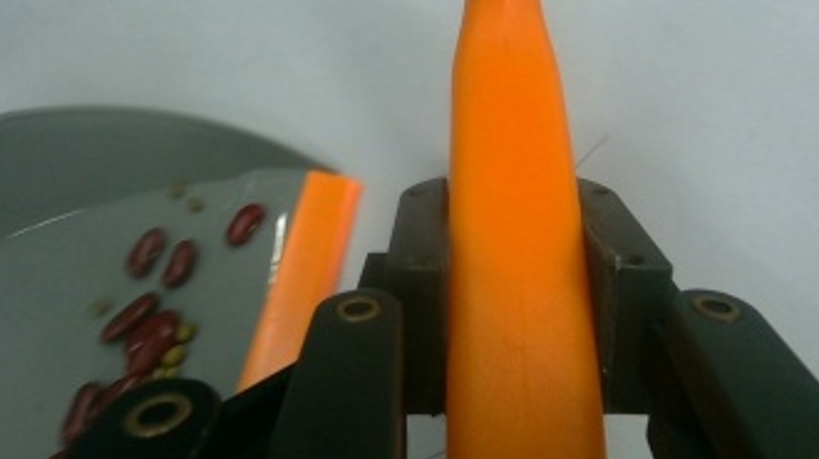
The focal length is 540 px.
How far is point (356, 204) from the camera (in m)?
0.169
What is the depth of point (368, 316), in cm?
7.0
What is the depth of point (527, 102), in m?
0.106
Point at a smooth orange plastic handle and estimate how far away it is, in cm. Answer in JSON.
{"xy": [524, 403], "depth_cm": 7.4}
